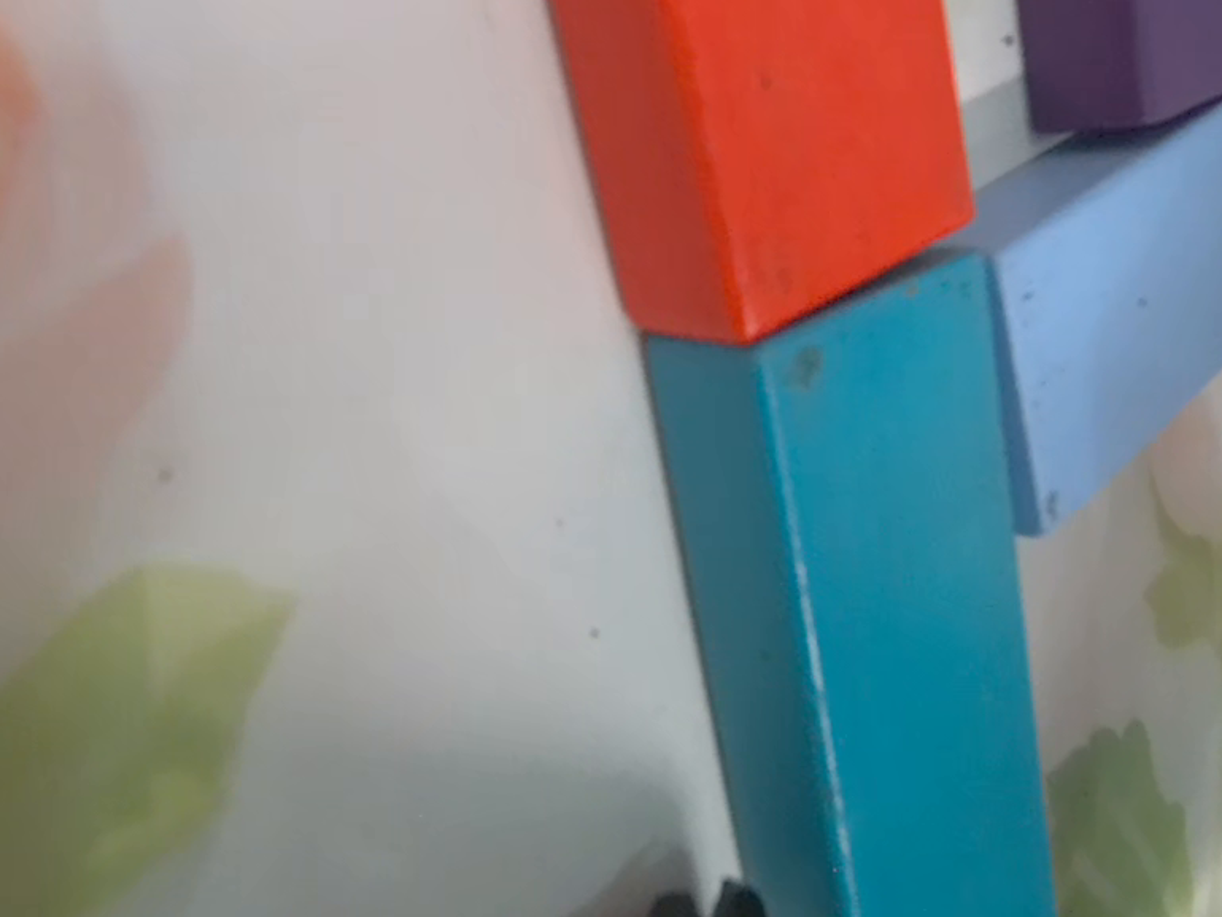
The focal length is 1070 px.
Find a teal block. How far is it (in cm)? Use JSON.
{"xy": [828, 433], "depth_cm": 8.4}
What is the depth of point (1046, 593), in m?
0.134
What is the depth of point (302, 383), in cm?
7.3
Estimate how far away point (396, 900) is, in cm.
8.2
